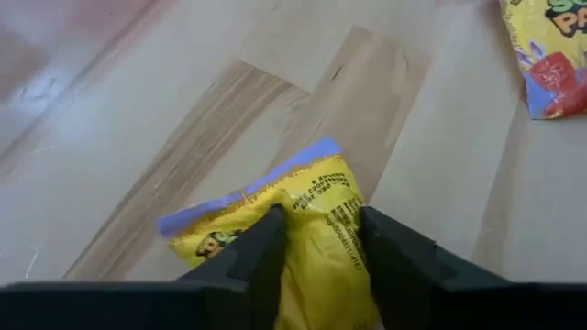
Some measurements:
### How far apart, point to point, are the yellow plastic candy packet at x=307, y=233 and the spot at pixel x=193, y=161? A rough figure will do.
roughly 51 mm

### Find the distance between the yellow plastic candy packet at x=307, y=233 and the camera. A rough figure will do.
roughly 94 mm

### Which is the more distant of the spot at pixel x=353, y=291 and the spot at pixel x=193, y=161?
the spot at pixel x=193, y=161

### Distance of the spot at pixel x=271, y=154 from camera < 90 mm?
no

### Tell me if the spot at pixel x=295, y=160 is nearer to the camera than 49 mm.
no

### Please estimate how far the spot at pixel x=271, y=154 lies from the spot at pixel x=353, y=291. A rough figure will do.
roughly 56 mm

